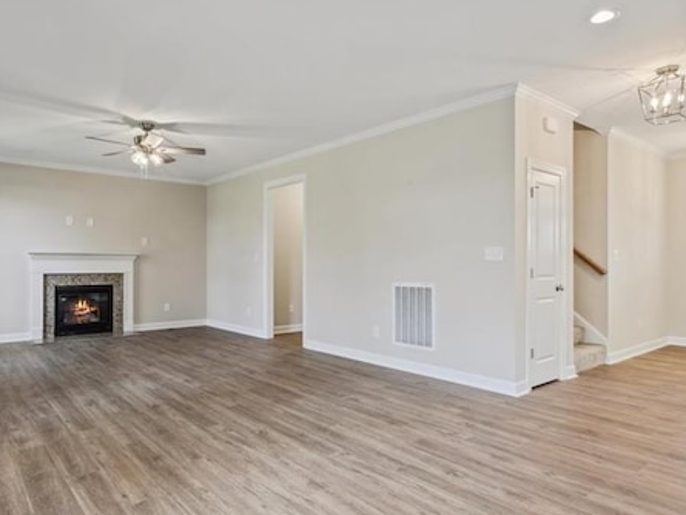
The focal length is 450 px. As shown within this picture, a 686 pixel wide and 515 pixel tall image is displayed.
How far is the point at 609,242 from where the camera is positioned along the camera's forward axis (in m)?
5.69

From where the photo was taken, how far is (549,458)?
111 inches

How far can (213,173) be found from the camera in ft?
25.2

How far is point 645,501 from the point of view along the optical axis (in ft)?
7.73

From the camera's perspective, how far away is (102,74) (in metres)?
3.57

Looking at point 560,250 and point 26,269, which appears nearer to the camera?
point 560,250

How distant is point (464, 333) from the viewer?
4.48 meters

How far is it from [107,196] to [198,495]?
636 cm

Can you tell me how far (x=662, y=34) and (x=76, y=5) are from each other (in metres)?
3.72

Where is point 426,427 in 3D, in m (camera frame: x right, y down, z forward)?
(0.58, 1.22, 3.27)

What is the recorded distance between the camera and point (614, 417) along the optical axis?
3.65 metres

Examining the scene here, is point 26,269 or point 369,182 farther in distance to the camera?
point 26,269

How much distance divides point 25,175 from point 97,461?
5684 millimetres

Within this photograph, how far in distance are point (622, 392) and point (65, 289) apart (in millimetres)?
7335

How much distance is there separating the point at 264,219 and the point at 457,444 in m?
4.87

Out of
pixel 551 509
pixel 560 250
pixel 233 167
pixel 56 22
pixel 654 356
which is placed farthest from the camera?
pixel 233 167

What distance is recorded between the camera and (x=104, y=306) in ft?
23.5

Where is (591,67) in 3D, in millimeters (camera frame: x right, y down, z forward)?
(1900, -1469, 3750)

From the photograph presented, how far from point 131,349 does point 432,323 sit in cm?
401

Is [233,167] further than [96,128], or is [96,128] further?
[233,167]

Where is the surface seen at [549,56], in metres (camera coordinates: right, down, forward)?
(1.50, -1.47, 3.53)

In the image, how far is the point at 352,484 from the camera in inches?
94.8

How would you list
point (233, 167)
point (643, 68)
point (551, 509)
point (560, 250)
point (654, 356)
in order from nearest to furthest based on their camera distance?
point (551, 509) < point (643, 68) < point (560, 250) < point (654, 356) < point (233, 167)
